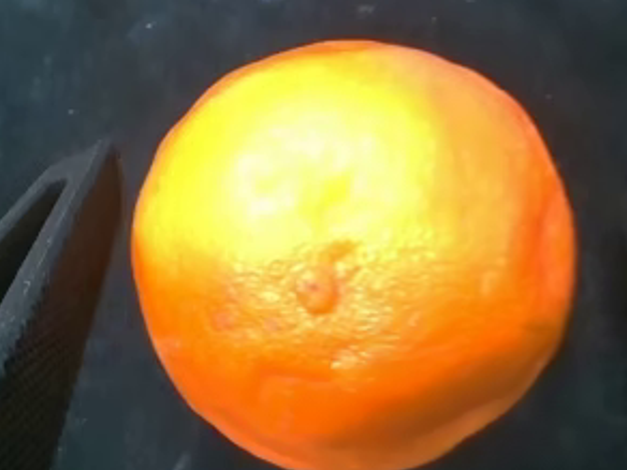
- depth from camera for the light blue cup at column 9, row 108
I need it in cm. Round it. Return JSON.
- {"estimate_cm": null}
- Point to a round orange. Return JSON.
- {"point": [353, 254]}
